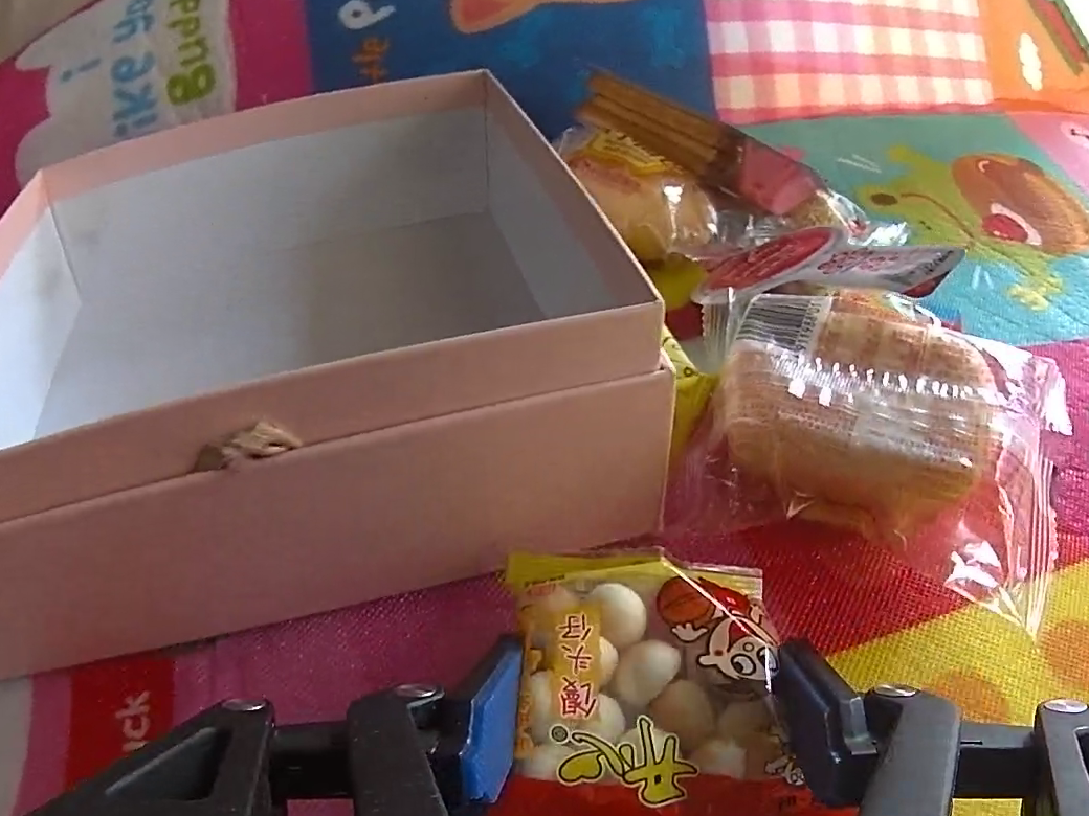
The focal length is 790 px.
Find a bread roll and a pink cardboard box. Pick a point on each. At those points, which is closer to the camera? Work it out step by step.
Bread roll: pixel (859, 407), depth ≈ 18.0 cm
Pink cardboard box: pixel (387, 275), depth ≈ 28.1 cm
Depths: 18.0 < 28.1
Answer: bread roll
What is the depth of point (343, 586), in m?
0.17
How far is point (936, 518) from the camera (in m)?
0.17
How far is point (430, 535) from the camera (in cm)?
16.9
